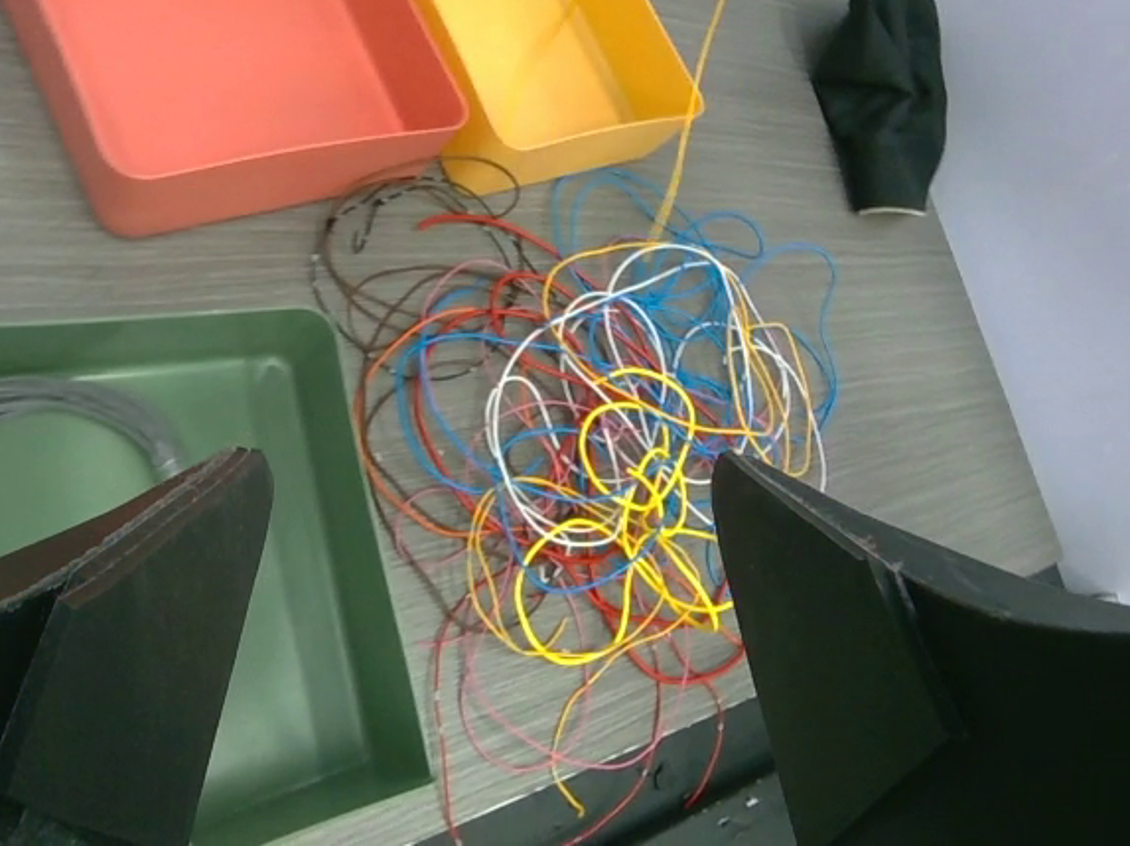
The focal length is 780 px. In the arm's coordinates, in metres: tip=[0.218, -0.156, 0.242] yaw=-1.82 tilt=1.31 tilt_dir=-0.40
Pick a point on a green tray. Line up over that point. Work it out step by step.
Green tray: pixel (318, 738)
Where the gripper would land: (234, 596)
Offset right in the picture ≈ 0.042 m
Offset up in the picture ≈ -0.057 m
Picture right, in the arm's axes = (cos(yaw), sin(yaw)) = (cos(-1.82), sin(-1.82)) = (-0.247, -0.969)
Picture up, in the arm's axes = (-sin(yaw), cos(yaw)) = (0.969, -0.247)
Move = offset right * picture right + offset up * picture up = 0.042 * (-0.247, -0.969) + (-0.057) * (0.969, -0.247) = (-0.066, -0.027) m
Target = tip + move = (0.218, -0.156) + (-0.066, -0.027) = (0.152, -0.183) m
Length of the move = sqrt((-0.066)^2 + (-0.027)^2) = 0.071 m
Lined up already (within 0.02 m)? 0.071 >= 0.02, so no
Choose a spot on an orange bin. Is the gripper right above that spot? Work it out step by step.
Orange bin: pixel (235, 58)
Where the gripper would land: (234, 596)
Offset right in the picture ≈ -0.035 m
Offset up in the picture ≈ 0.276 m
Picture right, in the arm's axes = (cos(yaw), sin(yaw)) = (cos(-1.82), sin(-1.82)) = (-0.247, -0.969)
Picture up, in the arm's axes = (-sin(yaw), cos(yaw)) = (0.969, -0.247)
Move = offset right * picture right + offset up * picture up = -0.035 * (-0.247, -0.969) + 0.276 * (0.969, -0.247) = (0.276, -0.034) m
Target = tip + move = (0.218, -0.156) + (0.276, -0.034) = (0.494, -0.190) m
Length of the move = sqrt(0.276^2 + (-0.034)^2) = 0.278 m
Lined up (within 0.02 m)? 0.278 >= 0.02, so no
